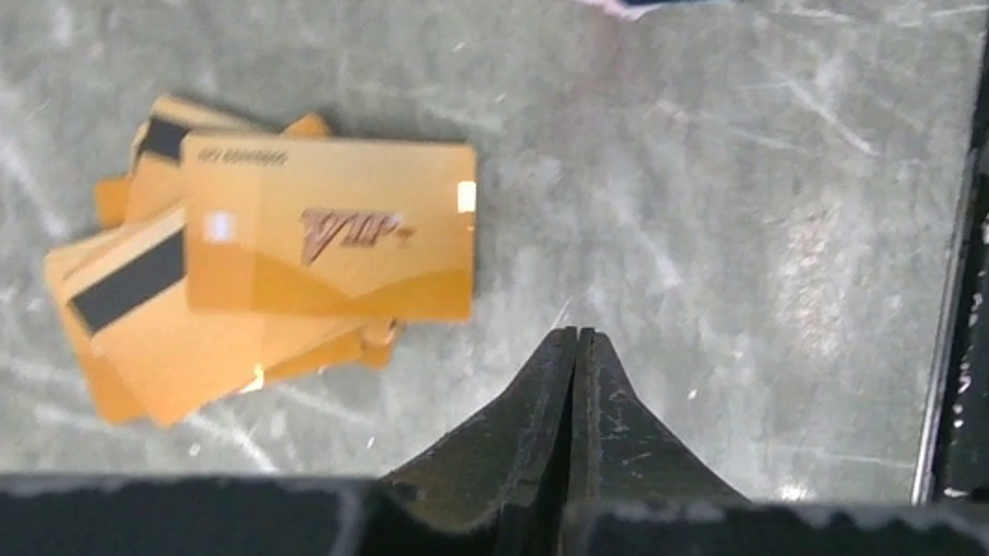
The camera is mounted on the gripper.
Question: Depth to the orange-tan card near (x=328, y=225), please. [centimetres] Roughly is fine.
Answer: approx. 24 cm

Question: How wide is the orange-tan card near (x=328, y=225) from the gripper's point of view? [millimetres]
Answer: approx. 54 mm

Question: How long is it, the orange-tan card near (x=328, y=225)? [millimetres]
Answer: approx. 85 mm

